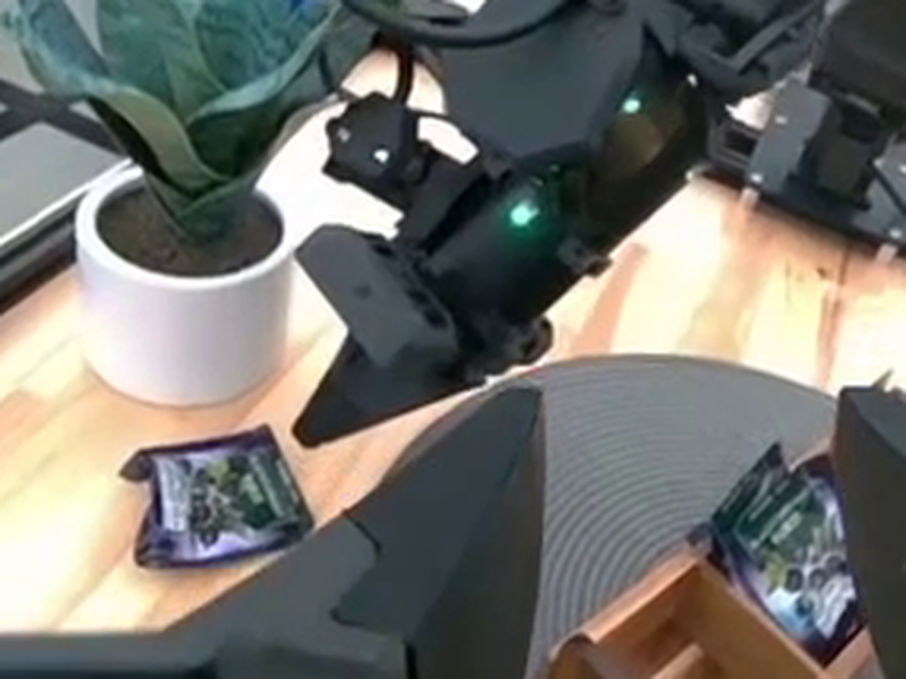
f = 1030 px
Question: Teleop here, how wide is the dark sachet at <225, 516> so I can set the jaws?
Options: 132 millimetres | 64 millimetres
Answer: 64 millimetres

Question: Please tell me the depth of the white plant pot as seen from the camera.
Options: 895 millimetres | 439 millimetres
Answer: 439 millimetres

